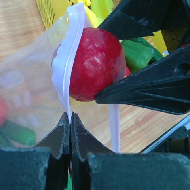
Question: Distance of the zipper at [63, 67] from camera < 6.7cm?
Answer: No.

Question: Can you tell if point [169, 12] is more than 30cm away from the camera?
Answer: No.

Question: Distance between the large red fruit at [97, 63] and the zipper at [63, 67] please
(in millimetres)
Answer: Close to 30mm.

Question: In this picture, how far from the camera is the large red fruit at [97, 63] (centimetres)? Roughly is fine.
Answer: The large red fruit at [97, 63] sits about 15cm away.

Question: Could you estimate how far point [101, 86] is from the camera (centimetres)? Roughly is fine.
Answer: Close to 16cm.

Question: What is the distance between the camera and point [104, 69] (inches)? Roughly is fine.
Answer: Roughly 6in from the viewpoint.

